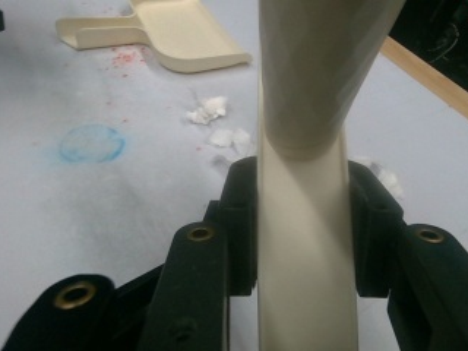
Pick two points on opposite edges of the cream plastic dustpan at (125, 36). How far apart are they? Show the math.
True span ≈ 18.7 cm
Edges: (59, 36), (228, 36)
Span in the image = 228 − 59 = 169 px
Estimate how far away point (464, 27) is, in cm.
166.2
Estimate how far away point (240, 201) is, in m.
0.081
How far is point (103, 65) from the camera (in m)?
0.328
